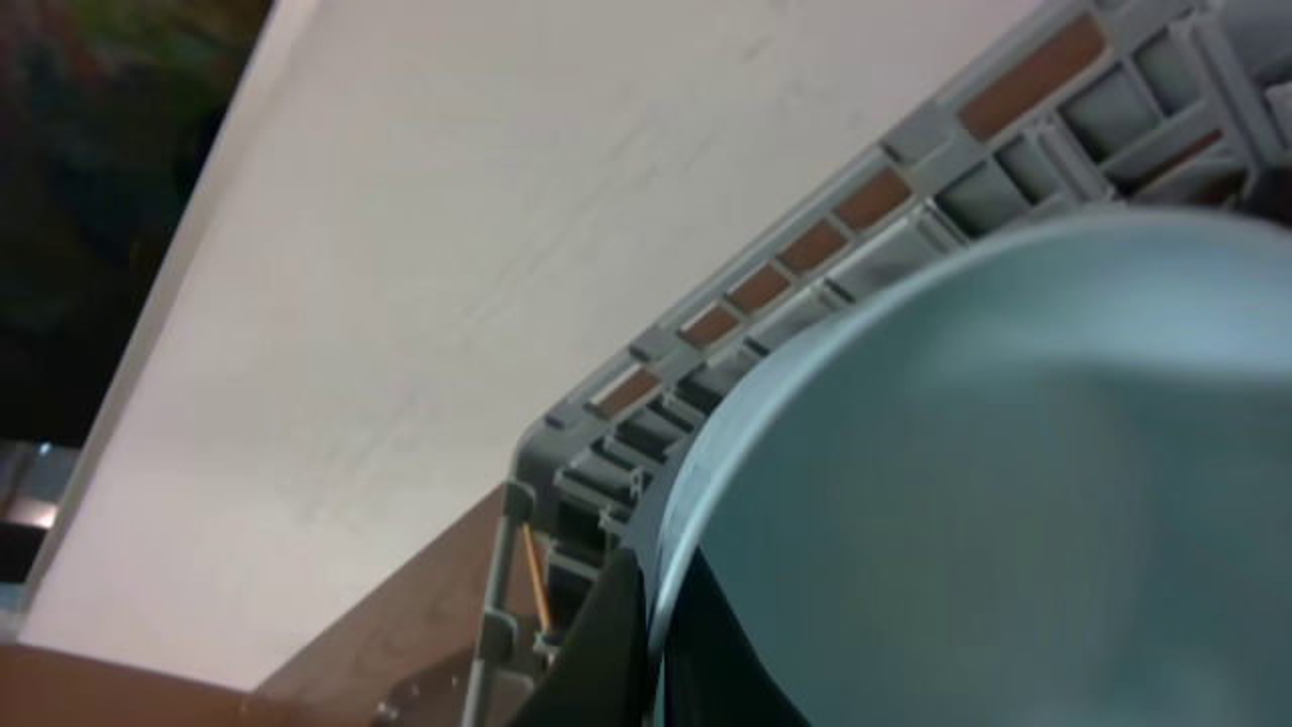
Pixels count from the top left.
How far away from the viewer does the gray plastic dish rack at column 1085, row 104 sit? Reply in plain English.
297 mm, roughly.

